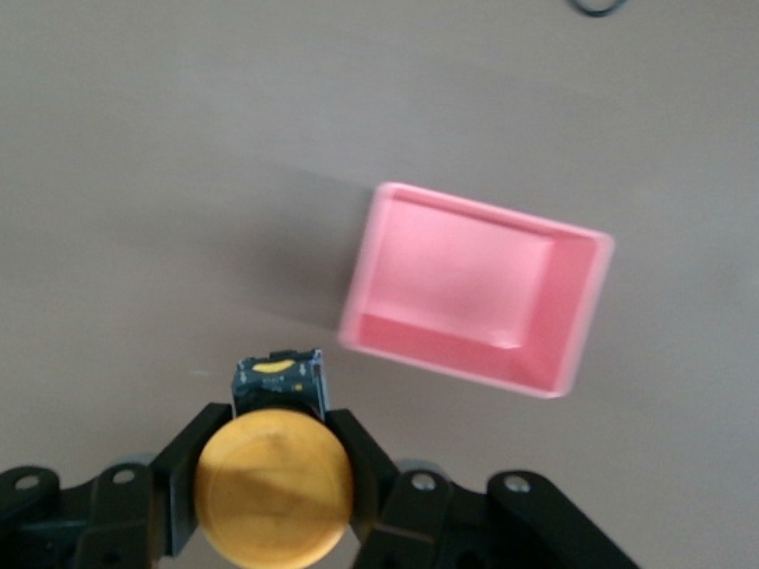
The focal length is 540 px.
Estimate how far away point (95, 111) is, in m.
0.398
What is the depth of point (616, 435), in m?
0.407
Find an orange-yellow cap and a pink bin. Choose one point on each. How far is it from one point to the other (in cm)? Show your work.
Orange-yellow cap: pixel (274, 486), depth ≈ 12.5 cm
Pink bin: pixel (473, 307), depth ≈ 40.1 cm
Offset across the image ≈ 12.6 cm
Depth offset = 40.1 − 12.5 = 27.6 cm
Straight-line distance = √(offset across the image² + depth offset²) = √(12.6² + 27.6²) = 30.3 cm
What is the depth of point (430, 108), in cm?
38.7
